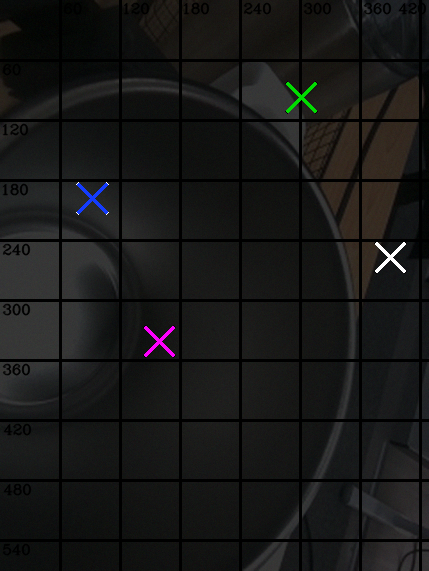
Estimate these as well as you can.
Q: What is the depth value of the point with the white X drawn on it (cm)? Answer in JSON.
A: {"result_cm": 165.3}
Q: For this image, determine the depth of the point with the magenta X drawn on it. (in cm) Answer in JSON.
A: {"result_cm": 11.8}
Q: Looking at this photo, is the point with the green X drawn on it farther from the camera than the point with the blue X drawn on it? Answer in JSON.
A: {"result": true}
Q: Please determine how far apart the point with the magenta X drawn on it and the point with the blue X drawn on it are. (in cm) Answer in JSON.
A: {"result_cm": 4.6}
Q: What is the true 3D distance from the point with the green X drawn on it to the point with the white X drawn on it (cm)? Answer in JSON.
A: {"result_cm": 163.2}
